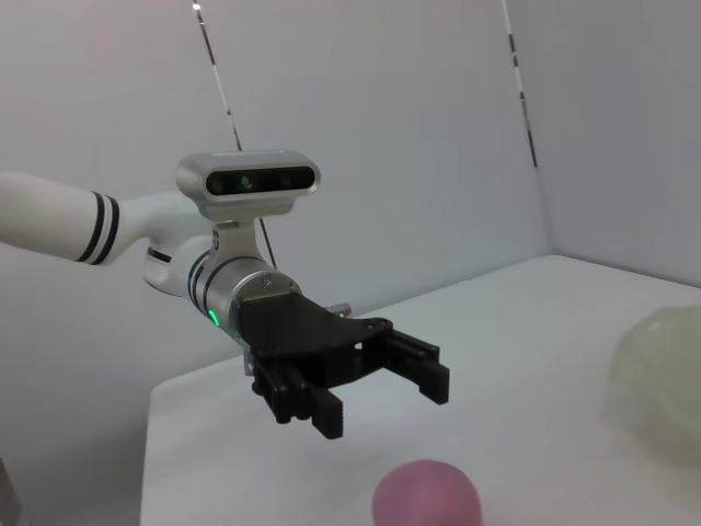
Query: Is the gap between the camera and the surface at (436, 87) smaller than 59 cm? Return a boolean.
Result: false
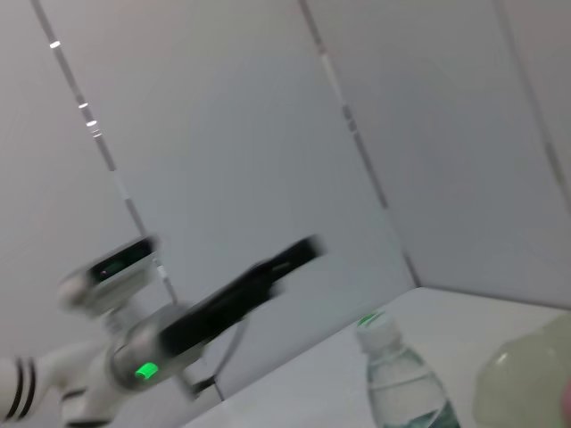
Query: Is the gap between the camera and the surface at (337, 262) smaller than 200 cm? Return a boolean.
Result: true
